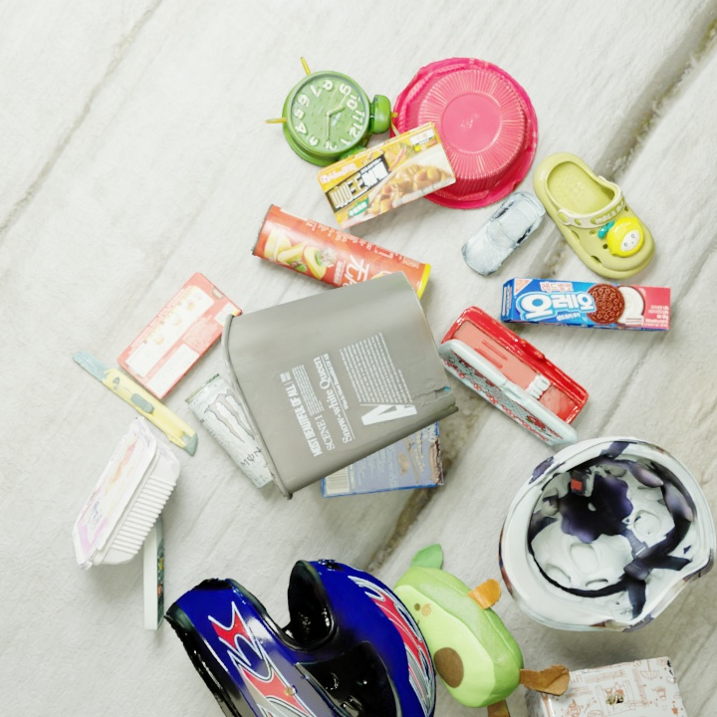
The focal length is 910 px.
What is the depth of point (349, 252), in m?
1.097
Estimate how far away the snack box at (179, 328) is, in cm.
114.7
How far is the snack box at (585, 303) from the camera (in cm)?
116.6
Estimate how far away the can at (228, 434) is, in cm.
114.2
